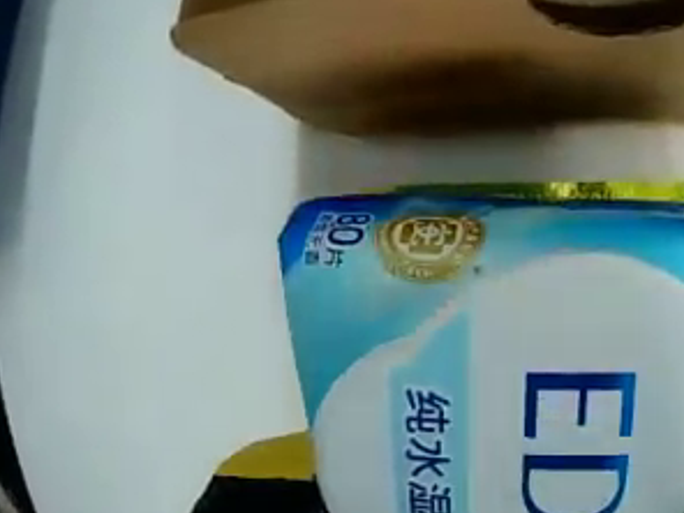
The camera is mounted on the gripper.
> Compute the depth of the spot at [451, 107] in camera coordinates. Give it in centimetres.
11.9
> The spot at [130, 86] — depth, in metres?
0.216
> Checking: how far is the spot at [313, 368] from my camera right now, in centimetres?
8.2
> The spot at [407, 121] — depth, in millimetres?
135
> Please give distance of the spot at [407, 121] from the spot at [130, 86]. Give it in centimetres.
15.7
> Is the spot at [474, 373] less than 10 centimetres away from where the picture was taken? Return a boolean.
True
